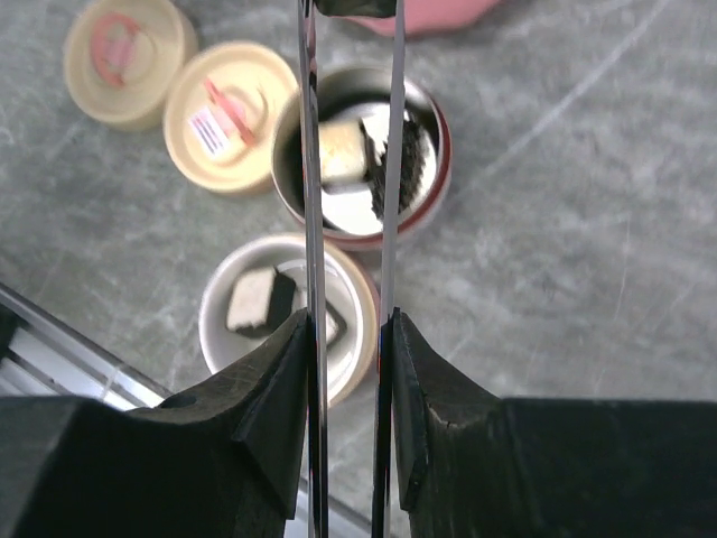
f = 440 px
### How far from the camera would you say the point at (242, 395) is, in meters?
0.078

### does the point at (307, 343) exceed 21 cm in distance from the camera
No

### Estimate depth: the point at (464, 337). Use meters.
0.302

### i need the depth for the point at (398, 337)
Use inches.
4.5

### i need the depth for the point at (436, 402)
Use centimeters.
7.4

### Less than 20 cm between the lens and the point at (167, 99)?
No

